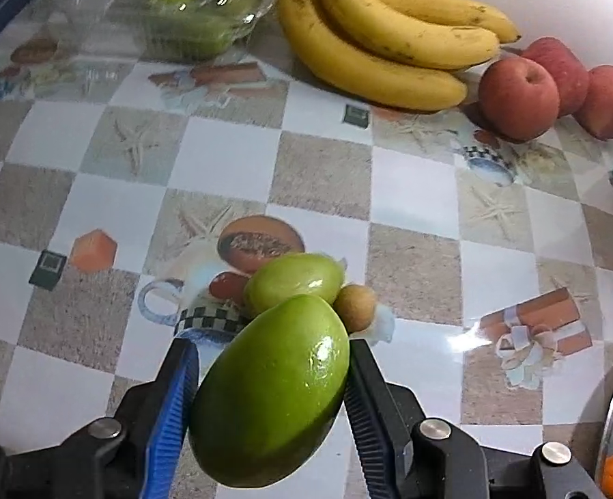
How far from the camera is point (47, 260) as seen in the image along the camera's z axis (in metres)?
0.229

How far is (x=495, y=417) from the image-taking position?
231mm

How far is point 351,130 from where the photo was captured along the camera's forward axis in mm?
307

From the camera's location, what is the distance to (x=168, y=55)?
0.321 m

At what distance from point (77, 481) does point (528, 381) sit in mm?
270

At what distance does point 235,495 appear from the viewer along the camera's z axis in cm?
19.2

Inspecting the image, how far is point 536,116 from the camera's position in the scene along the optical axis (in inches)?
11.98

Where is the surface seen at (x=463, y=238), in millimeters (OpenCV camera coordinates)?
(112, -7, 284)

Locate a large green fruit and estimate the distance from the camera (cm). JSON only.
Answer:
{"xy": [271, 389], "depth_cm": 9.6}

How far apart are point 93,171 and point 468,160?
283 mm

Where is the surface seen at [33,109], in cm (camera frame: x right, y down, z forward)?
(-21.8, -11.3, 27.3)

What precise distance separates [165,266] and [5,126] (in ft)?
0.628

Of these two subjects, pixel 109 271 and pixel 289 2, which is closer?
pixel 109 271

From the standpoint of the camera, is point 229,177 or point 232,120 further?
point 232,120

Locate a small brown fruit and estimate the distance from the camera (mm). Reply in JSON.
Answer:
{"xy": [356, 307], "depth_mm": 227}

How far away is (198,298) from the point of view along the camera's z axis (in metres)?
0.237

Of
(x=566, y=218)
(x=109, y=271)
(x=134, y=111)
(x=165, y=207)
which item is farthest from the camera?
(x=566, y=218)

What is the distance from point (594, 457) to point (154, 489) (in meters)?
0.308

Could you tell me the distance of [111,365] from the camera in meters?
0.212
